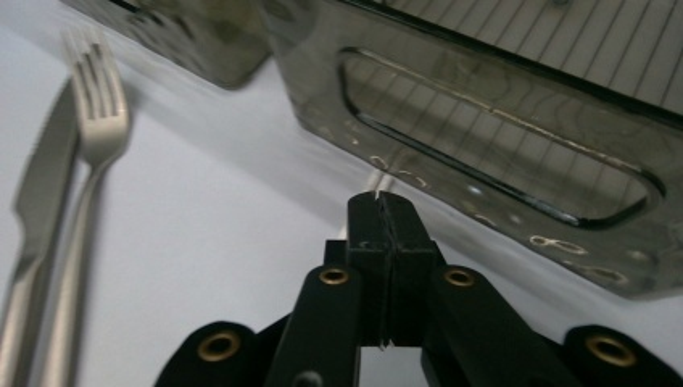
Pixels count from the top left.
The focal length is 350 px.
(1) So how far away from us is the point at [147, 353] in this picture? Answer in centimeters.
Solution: About 12.5 cm from the camera.
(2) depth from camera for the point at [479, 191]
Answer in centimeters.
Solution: The depth is 11.3 cm.
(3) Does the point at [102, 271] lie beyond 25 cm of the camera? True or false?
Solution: false
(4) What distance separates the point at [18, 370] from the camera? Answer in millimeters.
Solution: The depth is 124 mm.
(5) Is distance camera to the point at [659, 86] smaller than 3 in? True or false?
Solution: false
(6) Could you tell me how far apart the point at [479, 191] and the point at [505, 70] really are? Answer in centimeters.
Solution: Roughly 5.1 cm in a straight line.
